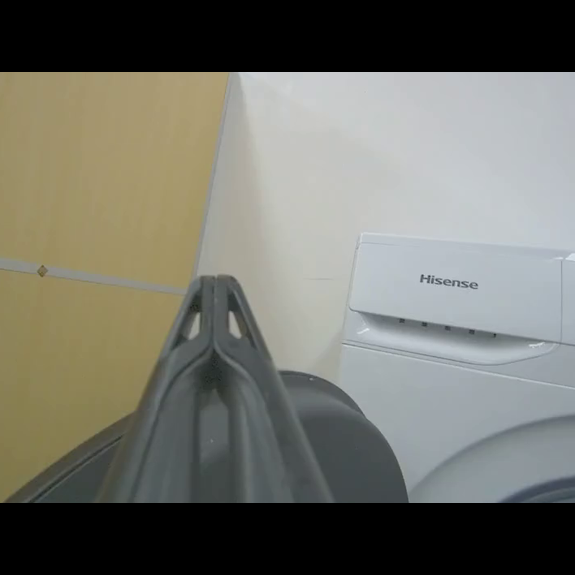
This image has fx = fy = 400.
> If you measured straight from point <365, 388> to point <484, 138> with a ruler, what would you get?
I'd say 510 mm.
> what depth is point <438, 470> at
Approximately 446 mm.
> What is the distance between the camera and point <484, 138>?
Roughly 712 mm from the viewpoint.
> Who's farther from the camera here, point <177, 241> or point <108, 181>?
The more distant is point <177, 241>.
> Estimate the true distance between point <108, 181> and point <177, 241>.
Estimated: 212 mm.
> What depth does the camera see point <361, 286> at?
471 mm or so.
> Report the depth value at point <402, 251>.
Point <402, 251> sits about 461 mm away.
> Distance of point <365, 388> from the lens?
The depth is 456 mm.
